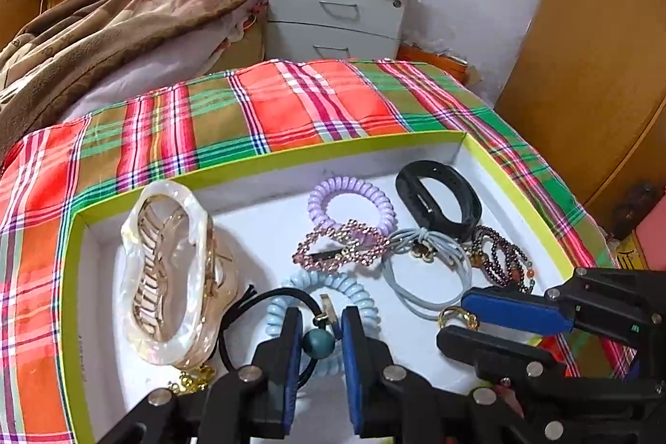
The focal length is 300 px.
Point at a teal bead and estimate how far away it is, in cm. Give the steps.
Pixel: (317, 342)
Edge pixels: (318, 327), (318, 359)
Apparent size = 359 - 327 = 32 px
Physical size ≈ 1.4 cm
Distance = focal length · physical size / apparent size = 300 · 1.4 / 32 = 13.1 cm
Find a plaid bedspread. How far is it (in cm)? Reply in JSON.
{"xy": [266, 107], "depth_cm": 23.2}
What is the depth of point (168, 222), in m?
0.144
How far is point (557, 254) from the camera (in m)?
0.152
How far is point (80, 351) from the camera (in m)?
0.098
